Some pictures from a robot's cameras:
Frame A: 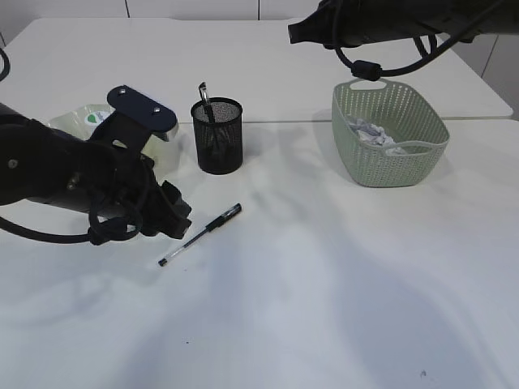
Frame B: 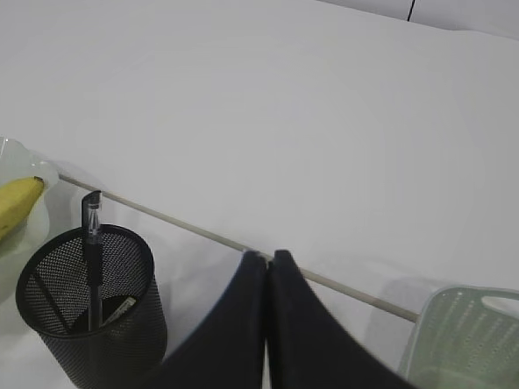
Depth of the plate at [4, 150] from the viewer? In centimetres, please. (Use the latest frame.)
44.2
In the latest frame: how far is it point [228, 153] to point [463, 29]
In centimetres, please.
52.8
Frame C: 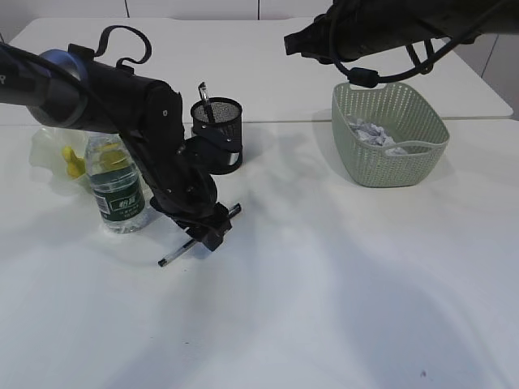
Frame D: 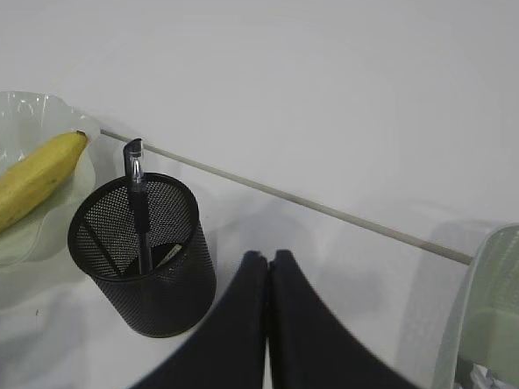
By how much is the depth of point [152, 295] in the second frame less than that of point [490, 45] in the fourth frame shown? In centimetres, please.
23.5
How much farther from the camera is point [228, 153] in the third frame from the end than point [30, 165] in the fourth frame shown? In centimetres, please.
12.0
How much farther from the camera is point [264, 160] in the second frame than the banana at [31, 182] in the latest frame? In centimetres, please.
11.8
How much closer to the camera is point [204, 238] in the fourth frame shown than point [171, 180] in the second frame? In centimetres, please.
17.7
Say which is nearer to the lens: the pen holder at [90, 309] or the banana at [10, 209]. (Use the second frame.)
pen holder
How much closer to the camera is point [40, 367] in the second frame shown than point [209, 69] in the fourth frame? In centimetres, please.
19.7
